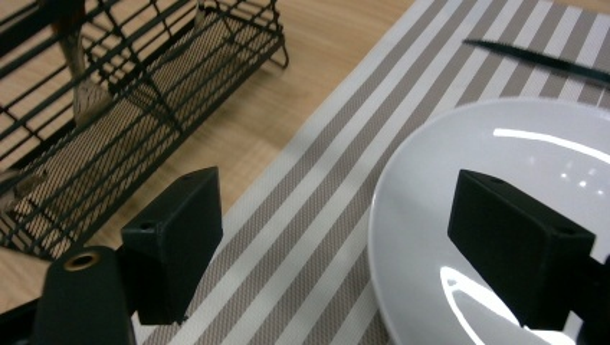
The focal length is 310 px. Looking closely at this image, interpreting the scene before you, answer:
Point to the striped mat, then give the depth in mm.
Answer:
(324,216), 192 mm

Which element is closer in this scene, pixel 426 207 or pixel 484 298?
pixel 484 298

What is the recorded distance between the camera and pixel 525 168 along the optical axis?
192 mm

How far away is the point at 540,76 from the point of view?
0.233 m

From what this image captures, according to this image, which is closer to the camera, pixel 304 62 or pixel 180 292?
pixel 180 292

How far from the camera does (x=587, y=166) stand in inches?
7.37

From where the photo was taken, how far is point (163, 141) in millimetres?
218

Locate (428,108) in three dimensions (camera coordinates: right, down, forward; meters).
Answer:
(0.090, -0.046, 0.227)

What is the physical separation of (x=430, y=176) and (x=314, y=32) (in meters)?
0.172

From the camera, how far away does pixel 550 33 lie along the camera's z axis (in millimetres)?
255

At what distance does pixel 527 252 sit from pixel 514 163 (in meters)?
0.152

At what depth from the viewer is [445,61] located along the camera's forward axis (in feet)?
0.821

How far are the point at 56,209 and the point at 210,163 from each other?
0.105 meters

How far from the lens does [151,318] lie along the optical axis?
68 mm

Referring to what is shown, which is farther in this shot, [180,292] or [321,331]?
[321,331]

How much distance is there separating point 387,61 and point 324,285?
18.4cm

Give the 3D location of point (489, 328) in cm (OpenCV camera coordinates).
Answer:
(9.0, 7.6, 15.1)

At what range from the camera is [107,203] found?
0.690 feet

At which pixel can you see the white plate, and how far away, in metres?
(419,200), 0.185 metres
